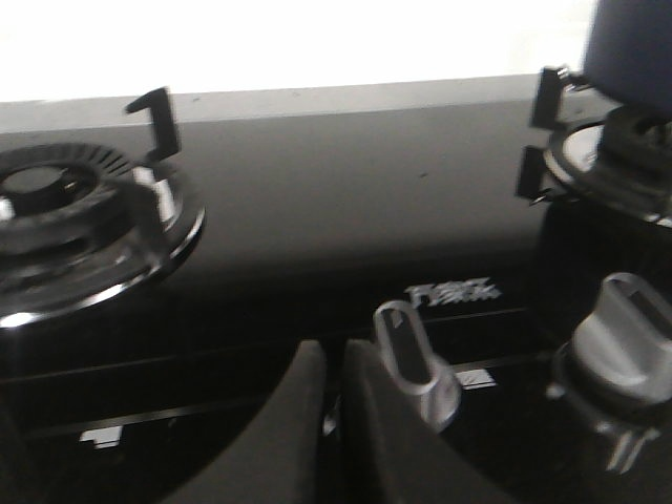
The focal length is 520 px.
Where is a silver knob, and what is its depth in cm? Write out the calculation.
Pixel: (425, 378)
Edges: (380, 305), (450, 420)
Apparent size = √((450 − 380)² + (420 − 305)²) = 135 px
True size ≈ 4.8 cm
Distance = focal length × true size ÷ apparent size = 520 × 4.8 ÷ 135 = 18.5 cm
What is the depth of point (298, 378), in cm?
8.9
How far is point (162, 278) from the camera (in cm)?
27.7
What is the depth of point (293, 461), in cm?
6.2
